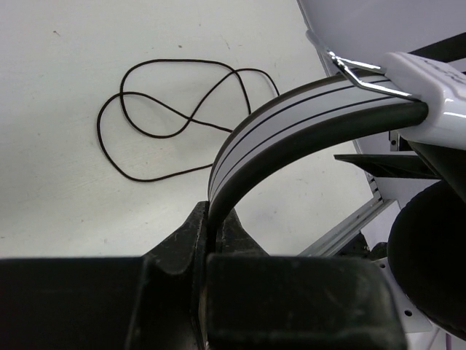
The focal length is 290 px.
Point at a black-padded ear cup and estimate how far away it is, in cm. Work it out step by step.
Pixel: (426, 240)
Edges: (426, 189), (426, 314)
Apparent span = 314 − 189 = 125 px
Physical span ≈ 7.7 cm
Distance = focal length × physical span / apparent span = 290 × 7.7 / 125 = 17.9 cm
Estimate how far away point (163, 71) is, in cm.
51.9
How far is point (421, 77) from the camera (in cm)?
8.4
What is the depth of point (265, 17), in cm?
67.2
